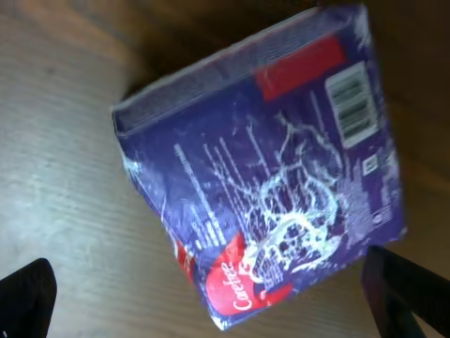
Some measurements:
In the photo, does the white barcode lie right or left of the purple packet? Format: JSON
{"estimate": "right"}

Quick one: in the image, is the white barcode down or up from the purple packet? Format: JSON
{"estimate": "up"}

